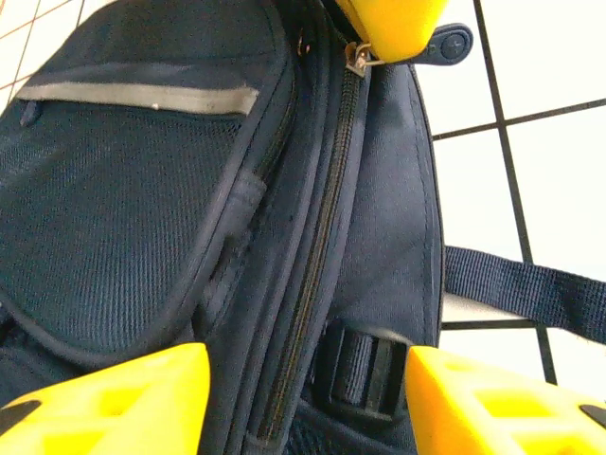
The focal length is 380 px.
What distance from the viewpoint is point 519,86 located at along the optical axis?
193 mm

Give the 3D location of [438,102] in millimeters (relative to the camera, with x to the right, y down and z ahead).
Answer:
(77, -71, 210)

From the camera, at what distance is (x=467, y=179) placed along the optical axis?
0.625 ft

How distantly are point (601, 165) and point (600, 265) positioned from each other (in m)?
0.046

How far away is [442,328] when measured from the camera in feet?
0.572

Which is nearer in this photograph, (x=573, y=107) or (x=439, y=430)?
(x=439, y=430)

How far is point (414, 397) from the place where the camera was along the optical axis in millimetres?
88

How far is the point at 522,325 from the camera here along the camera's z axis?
0.162 metres

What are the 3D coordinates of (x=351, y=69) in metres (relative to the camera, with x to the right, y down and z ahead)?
(0.017, -0.053, 0.123)

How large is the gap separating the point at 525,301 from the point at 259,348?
0.125m

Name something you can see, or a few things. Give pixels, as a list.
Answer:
- closed zipper track (317, 256)
- black strap buckle (365, 374)

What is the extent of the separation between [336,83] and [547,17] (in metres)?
0.158

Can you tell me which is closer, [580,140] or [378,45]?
[378,45]

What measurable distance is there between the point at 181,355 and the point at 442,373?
2.19 inches

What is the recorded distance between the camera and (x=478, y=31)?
0.697 feet

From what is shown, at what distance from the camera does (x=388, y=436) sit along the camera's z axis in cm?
13.6

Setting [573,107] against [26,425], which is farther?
[573,107]

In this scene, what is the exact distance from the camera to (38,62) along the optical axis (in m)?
0.443
